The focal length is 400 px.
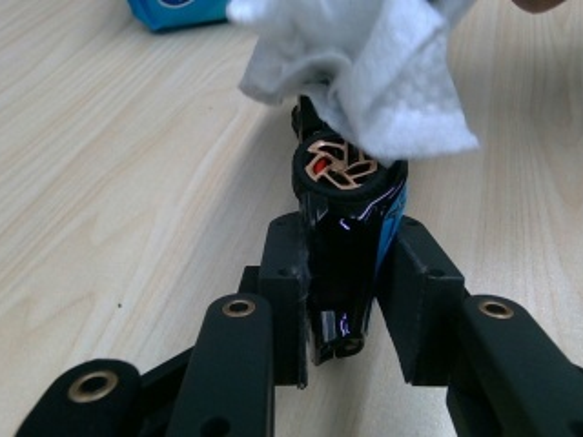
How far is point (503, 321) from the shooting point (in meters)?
0.065

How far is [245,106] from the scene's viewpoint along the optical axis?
209 mm

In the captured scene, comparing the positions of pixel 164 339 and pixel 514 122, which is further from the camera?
pixel 514 122

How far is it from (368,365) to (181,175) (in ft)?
0.375

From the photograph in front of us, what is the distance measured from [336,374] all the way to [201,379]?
79 millimetres

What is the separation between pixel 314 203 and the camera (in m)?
0.076

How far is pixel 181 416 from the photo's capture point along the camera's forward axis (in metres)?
0.049

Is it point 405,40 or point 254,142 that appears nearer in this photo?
point 405,40

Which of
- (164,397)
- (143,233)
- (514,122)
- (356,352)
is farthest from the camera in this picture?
(514,122)

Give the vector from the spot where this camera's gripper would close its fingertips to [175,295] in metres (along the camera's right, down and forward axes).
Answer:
(-0.056, 0.020, 0.032)

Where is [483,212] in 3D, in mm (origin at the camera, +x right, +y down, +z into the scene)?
(79, -3, 158)

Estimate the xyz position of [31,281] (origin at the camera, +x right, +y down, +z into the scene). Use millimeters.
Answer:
(-97, 24, 152)

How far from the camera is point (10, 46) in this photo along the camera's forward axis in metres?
0.258

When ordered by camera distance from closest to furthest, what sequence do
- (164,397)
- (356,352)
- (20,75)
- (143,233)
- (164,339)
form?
(164,397), (356,352), (164,339), (143,233), (20,75)

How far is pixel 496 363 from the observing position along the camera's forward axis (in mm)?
56

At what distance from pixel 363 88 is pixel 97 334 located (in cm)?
12.0

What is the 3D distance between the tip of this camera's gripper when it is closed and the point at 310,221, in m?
0.036

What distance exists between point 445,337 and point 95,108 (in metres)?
0.211

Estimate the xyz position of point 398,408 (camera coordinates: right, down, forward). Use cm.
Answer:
(3.2, 5.7, 11.7)

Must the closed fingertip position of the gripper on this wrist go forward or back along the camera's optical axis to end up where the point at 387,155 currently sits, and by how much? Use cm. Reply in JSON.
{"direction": "back", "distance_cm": 3.2}

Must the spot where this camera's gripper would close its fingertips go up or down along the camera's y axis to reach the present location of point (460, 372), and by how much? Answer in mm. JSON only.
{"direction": "down", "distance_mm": 20}

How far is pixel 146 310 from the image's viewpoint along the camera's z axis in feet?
0.465

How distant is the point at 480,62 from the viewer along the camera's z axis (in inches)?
8.72

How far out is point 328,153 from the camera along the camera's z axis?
7.8cm

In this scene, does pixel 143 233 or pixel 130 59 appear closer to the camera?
pixel 143 233

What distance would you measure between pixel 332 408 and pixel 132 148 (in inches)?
5.84

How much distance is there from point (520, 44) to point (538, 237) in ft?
0.472
